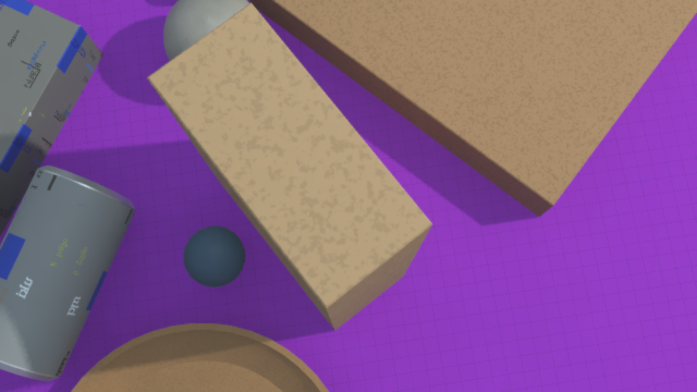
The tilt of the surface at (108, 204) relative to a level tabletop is 48 degrees.
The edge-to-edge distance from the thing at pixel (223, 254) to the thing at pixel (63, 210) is 3.9 cm.
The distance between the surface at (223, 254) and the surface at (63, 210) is 10.0 cm.
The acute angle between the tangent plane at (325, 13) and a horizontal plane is 0 degrees.
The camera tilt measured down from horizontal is 78 degrees.
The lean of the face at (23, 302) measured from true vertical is 80 degrees.
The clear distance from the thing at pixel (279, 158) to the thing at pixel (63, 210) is 5.5 cm.
